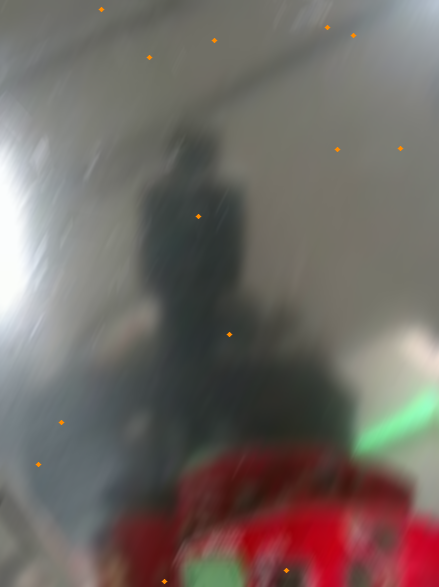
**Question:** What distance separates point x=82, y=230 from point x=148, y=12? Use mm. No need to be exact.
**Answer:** around 39 mm

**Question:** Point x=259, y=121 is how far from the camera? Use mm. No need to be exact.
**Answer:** around 108 mm

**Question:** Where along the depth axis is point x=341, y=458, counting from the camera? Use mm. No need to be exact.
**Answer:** around 117 mm

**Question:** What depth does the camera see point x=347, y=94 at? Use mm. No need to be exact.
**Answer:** around 108 mm

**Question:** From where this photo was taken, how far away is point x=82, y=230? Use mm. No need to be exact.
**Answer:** around 109 mm

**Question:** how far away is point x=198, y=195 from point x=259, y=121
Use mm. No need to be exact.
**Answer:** around 17 mm

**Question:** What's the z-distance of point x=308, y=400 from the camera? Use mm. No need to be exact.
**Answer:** around 115 mm

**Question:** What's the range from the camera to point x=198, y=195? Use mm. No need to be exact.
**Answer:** around 109 mm

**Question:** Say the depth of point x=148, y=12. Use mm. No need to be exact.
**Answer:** around 105 mm

